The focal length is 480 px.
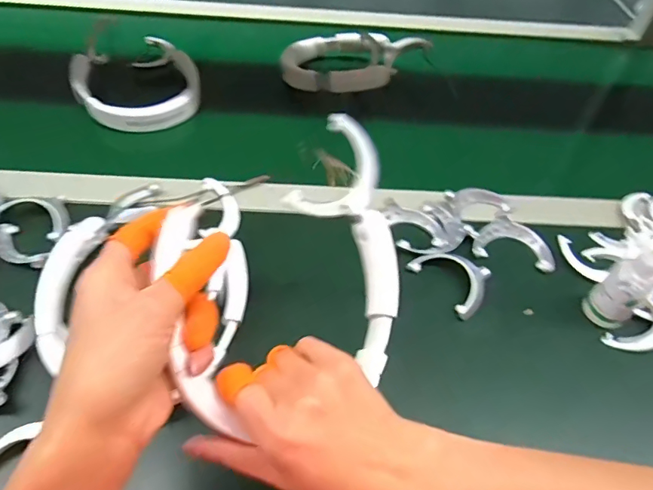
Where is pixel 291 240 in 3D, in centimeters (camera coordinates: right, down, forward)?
(-3.3, -0.5, 44.5)

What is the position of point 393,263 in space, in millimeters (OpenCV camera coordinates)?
(46, 13, 329)

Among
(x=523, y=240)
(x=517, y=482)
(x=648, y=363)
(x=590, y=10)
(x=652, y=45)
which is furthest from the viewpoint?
(x=590, y=10)

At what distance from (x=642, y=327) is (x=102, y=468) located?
438 mm

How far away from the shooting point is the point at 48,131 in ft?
1.911

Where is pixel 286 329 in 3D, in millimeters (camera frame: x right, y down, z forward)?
(-36, 75, 424)

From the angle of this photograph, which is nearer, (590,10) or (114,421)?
(114,421)

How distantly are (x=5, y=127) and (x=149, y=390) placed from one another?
1.680 ft

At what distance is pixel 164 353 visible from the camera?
0.223m

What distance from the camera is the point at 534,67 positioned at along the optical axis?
84.5 centimetres

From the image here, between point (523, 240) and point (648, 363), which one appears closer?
point (648, 363)

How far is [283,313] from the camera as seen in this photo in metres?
0.430

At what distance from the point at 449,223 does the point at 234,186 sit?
0.228m

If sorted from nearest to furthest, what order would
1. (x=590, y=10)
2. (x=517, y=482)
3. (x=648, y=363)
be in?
(x=517, y=482)
(x=648, y=363)
(x=590, y=10)

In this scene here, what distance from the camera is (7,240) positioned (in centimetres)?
44.9

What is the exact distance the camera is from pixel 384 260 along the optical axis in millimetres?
329

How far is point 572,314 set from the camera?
43.5 centimetres

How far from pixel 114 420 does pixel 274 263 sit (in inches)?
9.67

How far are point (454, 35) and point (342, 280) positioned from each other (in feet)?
1.918

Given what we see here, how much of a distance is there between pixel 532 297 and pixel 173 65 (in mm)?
551

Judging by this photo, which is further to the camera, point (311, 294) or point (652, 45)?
point (652, 45)

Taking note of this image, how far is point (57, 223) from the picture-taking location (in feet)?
1.517

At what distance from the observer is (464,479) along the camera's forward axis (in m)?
0.247
